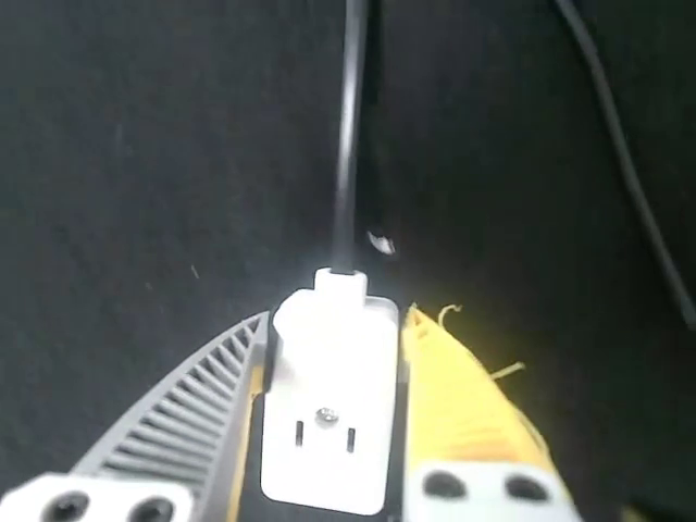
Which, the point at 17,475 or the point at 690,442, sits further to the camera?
the point at 17,475

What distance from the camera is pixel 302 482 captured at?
12.5 cm

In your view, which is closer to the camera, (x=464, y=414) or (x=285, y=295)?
(x=464, y=414)

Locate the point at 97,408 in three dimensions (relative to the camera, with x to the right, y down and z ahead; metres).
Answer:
(-0.071, 0.046, 0.147)

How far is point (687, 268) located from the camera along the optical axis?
0.107 m

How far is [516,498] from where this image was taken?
7.4cm

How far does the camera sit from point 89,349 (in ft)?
0.465

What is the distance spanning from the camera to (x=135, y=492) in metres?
0.071

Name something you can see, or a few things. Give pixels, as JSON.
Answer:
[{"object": "white outlet socket", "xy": [327, 425]}]

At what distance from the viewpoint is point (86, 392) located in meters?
0.146

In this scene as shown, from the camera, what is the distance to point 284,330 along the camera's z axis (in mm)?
116

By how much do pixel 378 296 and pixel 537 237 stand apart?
0.126ft

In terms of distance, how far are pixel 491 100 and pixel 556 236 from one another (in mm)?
33

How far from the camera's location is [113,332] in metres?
0.139

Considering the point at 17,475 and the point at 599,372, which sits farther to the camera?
the point at 17,475

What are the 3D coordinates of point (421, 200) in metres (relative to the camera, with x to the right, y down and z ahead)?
(0.020, -0.012, 0.114)

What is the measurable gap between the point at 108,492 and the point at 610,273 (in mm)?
106

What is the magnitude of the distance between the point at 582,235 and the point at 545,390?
3.9cm
